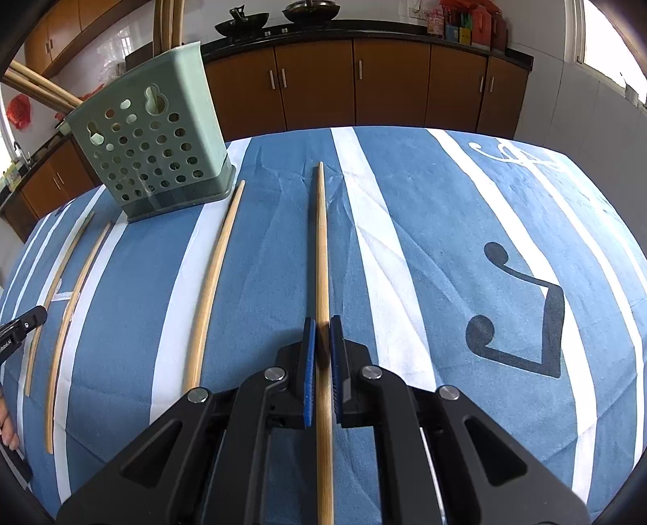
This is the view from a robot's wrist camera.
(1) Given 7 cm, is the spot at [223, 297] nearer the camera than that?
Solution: no
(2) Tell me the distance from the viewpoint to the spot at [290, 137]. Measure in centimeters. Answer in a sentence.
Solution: Relative to the camera, the spot at [290, 137] sits at a depth of 28.6 cm.
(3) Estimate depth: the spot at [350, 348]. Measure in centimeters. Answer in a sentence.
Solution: The spot at [350, 348] lies at roughly 9.6 cm from the camera.
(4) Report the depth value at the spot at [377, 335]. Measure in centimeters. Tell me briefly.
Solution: The depth of the spot at [377, 335] is 13.1 cm.
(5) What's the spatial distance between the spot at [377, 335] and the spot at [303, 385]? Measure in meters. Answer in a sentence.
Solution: A straight line from the spot at [377, 335] to the spot at [303, 385] would be 0.066 m long.
